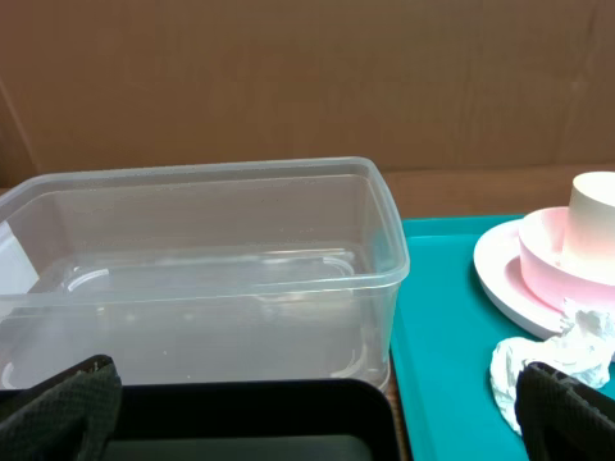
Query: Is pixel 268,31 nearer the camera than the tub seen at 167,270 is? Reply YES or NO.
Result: NO.
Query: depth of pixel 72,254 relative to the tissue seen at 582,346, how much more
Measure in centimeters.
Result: ~16.2 cm.
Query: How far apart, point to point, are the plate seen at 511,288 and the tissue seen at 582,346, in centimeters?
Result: ~9.3 cm.
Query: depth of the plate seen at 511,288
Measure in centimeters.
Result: ~34.9 cm.
